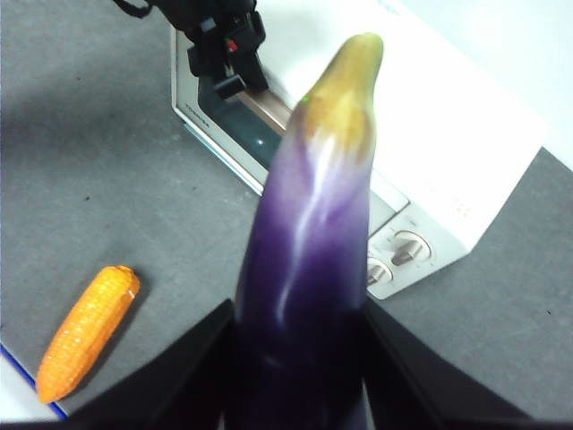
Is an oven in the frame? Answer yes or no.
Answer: yes
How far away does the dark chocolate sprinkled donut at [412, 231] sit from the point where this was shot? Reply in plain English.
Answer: I can't answer that: there isn't a dark chocolate sprinkled donut in the photo.
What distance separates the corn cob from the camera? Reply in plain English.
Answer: From where the picture was taken, the corn cob is about 38.6 centimetres away.
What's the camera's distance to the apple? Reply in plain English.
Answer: No apple in view, so I can't say.
